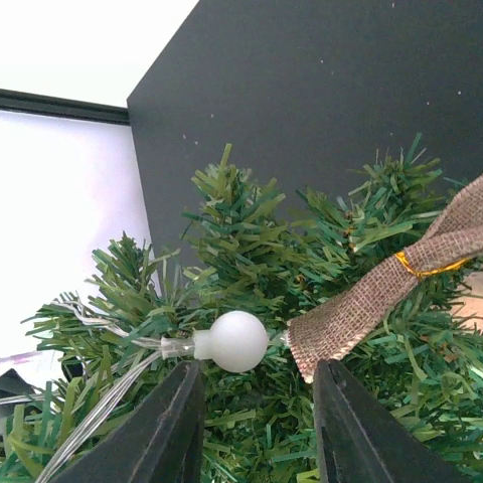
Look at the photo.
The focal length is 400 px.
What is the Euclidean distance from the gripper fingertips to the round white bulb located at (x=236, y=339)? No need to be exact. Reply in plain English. Distance from the fingertips to the round white bulb located at (x=236, y=339): 1 cm.
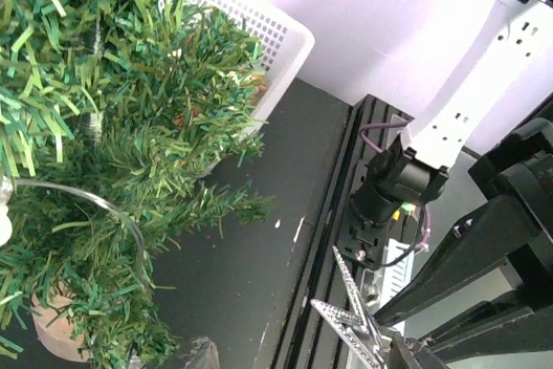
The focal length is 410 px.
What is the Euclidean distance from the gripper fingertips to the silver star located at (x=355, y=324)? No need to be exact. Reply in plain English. Distance from the fingertips to the silver star located at (x=355, y=324): 4 cm.
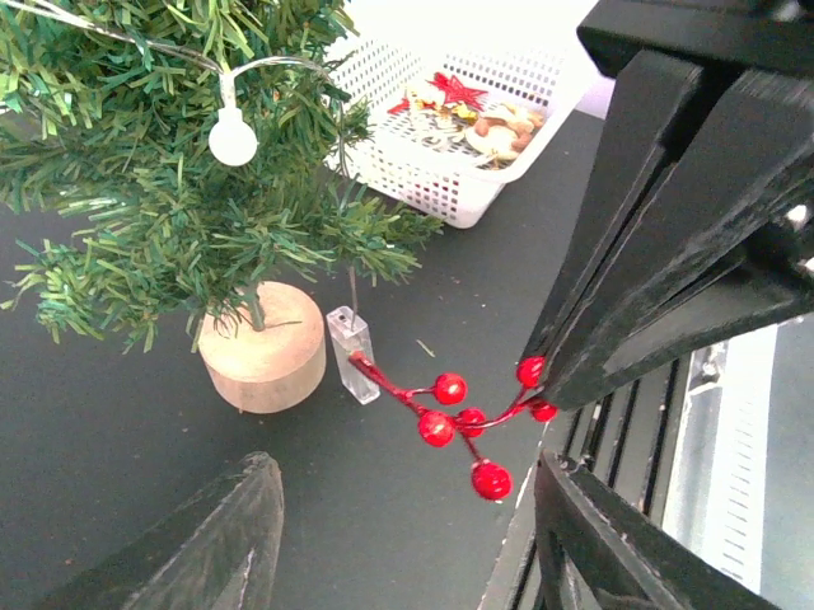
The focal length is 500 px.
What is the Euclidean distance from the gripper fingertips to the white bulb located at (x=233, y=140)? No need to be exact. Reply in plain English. Distance from the fingertips to the white bulb located at (x=233, y=140): 13 cm.
